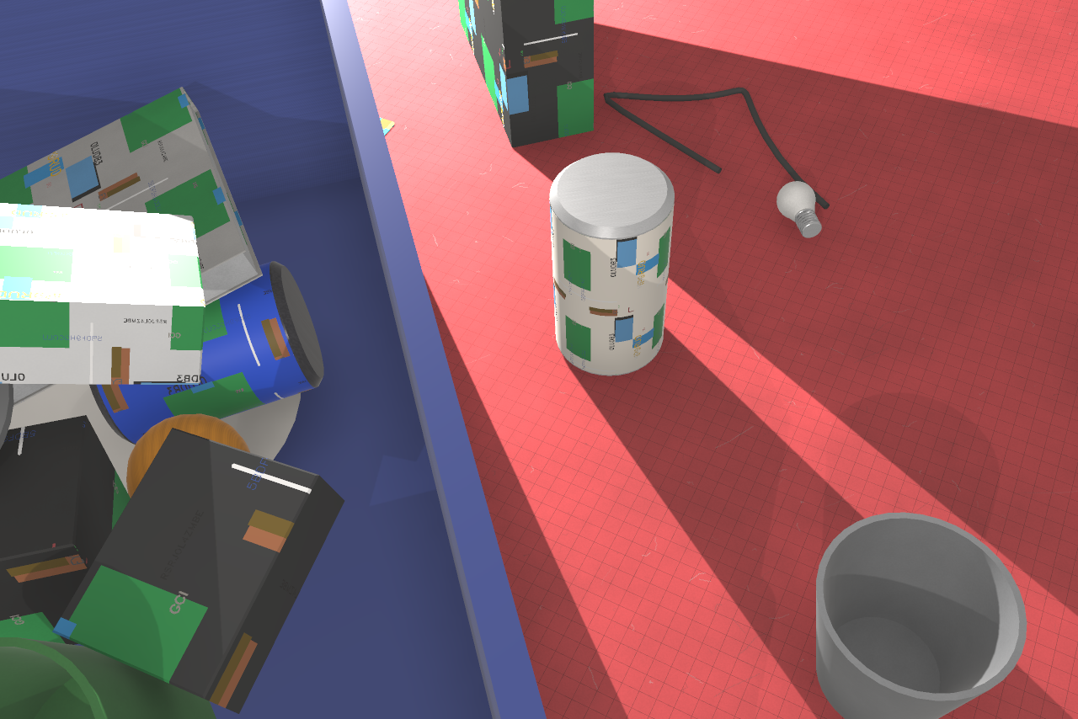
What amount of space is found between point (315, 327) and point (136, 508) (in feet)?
0.870

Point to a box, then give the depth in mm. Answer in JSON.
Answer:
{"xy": [203, 567], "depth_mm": 376}

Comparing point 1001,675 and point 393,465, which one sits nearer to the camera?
point 1001,675

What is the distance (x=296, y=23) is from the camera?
0.633 m

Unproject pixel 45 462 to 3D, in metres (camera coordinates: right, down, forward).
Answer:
(-0.207, 0.043, 0.431)

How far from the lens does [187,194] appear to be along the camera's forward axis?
1.838ft

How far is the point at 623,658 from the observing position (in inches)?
19.96

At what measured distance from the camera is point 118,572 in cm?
38.3

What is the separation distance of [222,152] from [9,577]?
361mm

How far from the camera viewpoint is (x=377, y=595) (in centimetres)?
53.0

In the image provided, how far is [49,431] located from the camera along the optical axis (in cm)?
44.3

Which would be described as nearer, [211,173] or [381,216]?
[381,216]

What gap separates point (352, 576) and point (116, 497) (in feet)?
0.417

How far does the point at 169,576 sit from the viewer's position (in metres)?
0.377

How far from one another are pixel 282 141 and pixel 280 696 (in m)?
0.371

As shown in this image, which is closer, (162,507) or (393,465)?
(162,507)

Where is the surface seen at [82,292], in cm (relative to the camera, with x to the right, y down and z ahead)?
(-17.9, -2.6, 40.4)

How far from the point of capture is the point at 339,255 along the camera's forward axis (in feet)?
2.253
